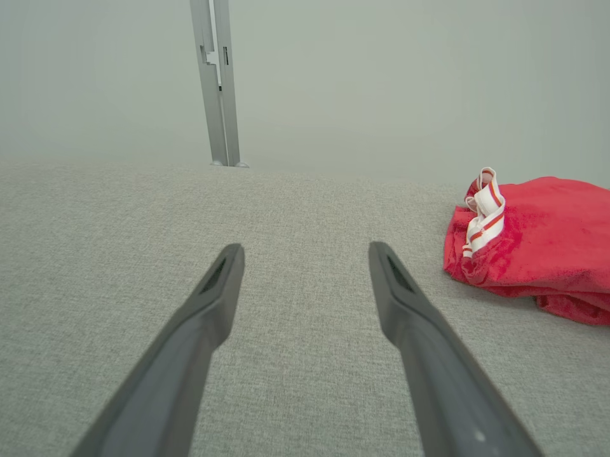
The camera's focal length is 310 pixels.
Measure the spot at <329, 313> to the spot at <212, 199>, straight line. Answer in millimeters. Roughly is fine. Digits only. 206
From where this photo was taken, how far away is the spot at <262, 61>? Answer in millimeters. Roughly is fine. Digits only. 687
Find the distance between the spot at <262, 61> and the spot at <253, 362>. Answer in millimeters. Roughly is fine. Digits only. 668
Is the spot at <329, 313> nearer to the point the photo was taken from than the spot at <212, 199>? Yes
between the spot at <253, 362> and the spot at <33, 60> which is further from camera spot at <33, 60>
